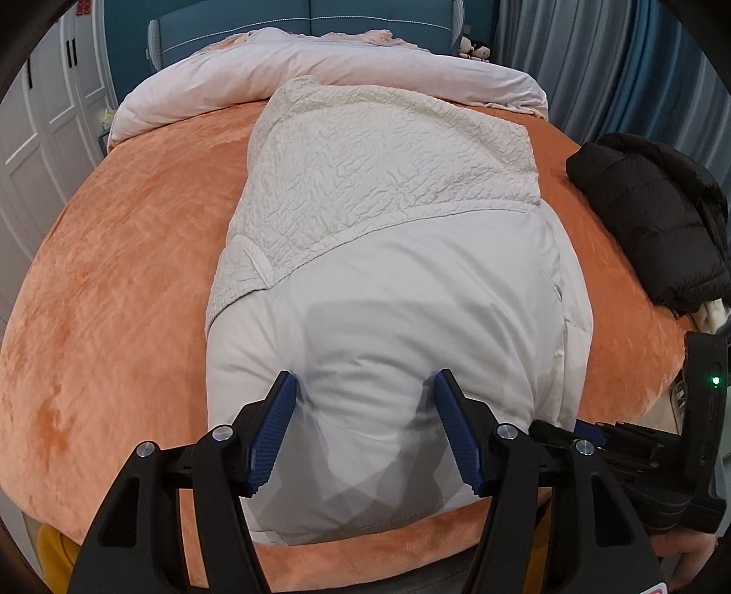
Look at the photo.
Is the pink duvet at (319,72) or is the spot at (283,379) the farther one from the camera? -> the pink duvet at (319,72)
Can you estimate how far the pink duvet at (319,72) is from the spot at (283,379)? -> approx. 34.5 inches
How far is the spot at (223,97) from me, looking through this camera? -> approx. 24.2 inches
I'd like the distance from the camera to the spot at (164,172). -> approx. 16.3 inches
